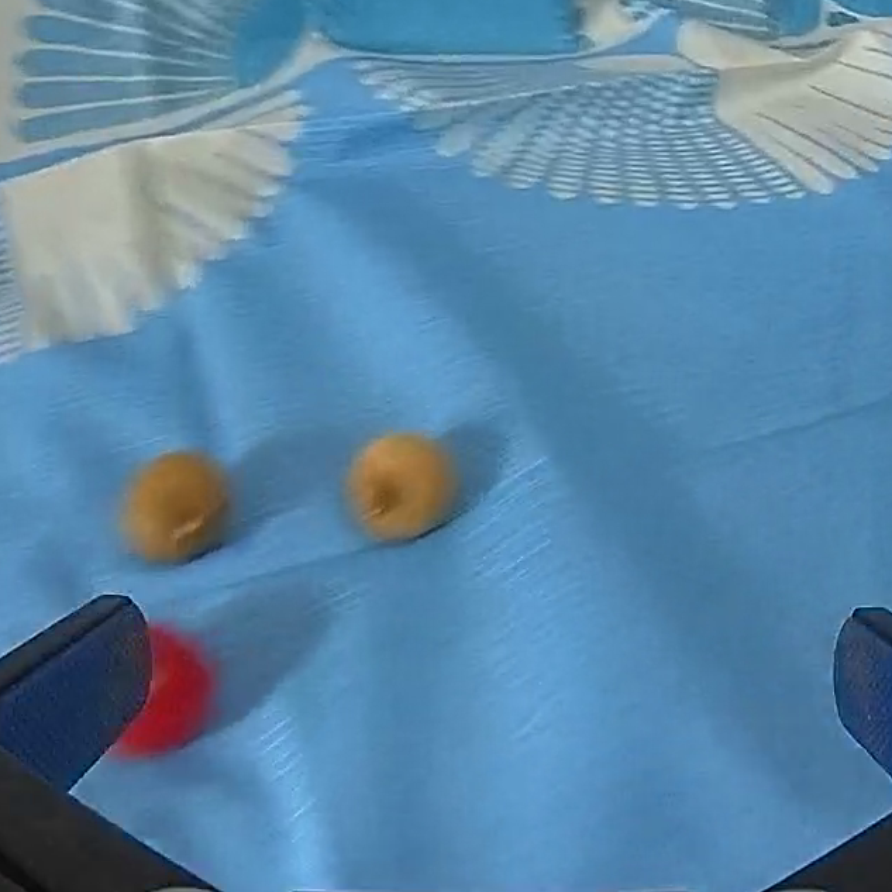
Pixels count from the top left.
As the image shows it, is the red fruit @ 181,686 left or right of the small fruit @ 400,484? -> Left
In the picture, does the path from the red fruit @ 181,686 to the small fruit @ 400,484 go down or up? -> Up
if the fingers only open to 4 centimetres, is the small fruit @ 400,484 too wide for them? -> Nope
